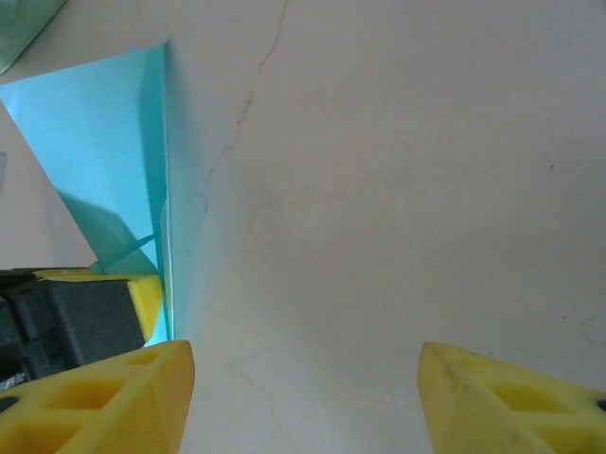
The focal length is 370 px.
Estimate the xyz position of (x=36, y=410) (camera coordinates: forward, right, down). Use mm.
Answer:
(60, -43, 30)

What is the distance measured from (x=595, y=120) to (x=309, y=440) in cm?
17.2

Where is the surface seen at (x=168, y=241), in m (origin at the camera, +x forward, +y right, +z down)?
(0.230, -0.082, 0.009)

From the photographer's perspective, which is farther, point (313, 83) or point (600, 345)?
point (313, 83)

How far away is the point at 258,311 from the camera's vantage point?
19.1 cm

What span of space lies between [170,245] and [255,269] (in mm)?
72

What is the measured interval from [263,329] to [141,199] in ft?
0.377

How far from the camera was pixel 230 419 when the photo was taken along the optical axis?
0.213 metres

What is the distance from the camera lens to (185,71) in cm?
20.6

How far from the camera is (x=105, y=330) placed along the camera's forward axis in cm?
17.8

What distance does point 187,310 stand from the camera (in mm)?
228

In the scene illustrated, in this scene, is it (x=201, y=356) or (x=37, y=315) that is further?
(x=201, y=356)

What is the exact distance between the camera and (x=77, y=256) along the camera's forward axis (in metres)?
0.317

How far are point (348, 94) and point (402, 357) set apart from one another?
10.6 centimetres

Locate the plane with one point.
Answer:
(95, 142)

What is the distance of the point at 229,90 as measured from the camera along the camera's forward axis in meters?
0.187

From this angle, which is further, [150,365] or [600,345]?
[600,345]

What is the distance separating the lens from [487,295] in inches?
4.89
